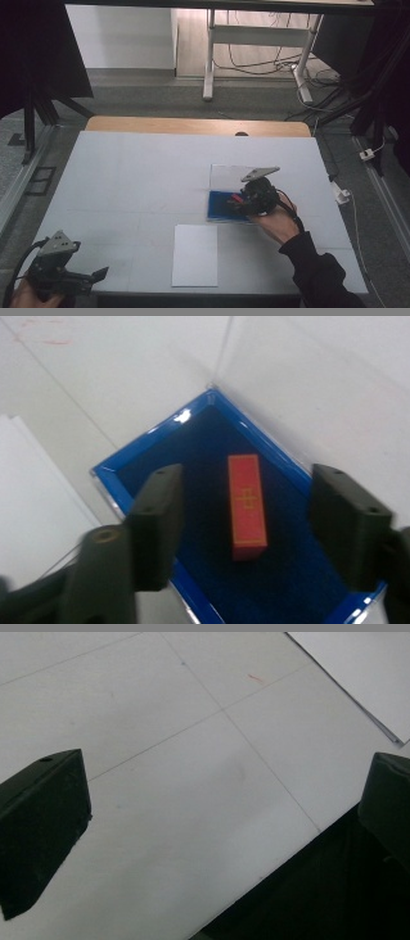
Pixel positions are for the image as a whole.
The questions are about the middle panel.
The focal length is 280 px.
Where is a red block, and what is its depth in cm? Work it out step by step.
Location: (246, 505)
Edge pixels: (229, 508), (262, 506)
Apparent size = sqrt((262 - 229)^2 + (508 - 506)^2) = 33 px
Real size ≈ 1.1 cm
Distance = focal length * real size / apparent size = 280 * 1.1 / 33 = 9.3 cm
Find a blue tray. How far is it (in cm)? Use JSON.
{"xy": [143, 464], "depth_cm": 14.7}
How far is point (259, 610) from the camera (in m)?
0.12
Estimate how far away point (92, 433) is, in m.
0.17
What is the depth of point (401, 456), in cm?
16.0
